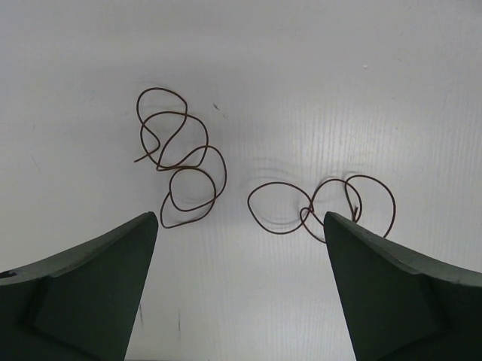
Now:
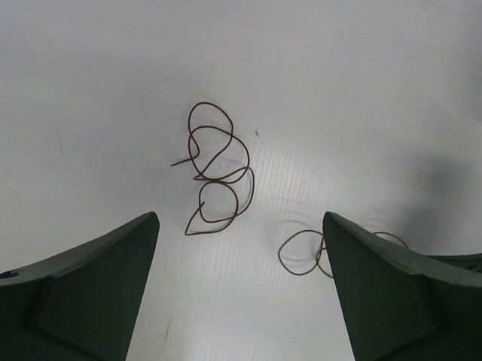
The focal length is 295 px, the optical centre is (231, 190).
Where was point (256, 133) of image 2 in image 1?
[215, 107]
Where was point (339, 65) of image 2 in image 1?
[290, 1]
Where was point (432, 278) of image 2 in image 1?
on the gripper
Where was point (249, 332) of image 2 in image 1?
[260, 316]
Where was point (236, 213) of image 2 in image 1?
[216, 195]
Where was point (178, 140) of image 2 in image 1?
[135, 134]
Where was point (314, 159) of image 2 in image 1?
[286, 120]
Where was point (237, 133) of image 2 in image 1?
[193, 111]
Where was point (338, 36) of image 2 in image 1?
out of view
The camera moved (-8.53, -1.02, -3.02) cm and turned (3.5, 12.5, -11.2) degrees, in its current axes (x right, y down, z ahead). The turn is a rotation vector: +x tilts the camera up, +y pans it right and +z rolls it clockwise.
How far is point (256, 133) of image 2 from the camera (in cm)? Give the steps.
Match in image 1: (215, 107)
Lens distortion: small
With the camera's turn undone = (215, 107) rotated by (-3.5, -12.5, 11.2) degrees = (165, 116)
Shift in x = 165 − 256 = -91 px
Pixels from centre = 165 − 231 = -66 px
Depth = (focal length × move right − pixels from centre × move ahead) ÷ shift = (295 × (-8.53) − (-66) × (-3.02)) ÷ (-91) = (-2516.35 − 199.32) ÷ (-91) = -2715.67 ÷ (-91) = 29.8 cm
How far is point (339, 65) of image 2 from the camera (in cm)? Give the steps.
Match in image 1: (290, 1)
Lens distortion: too large to triangulate
Estimated depth ≈ 29.2 cm
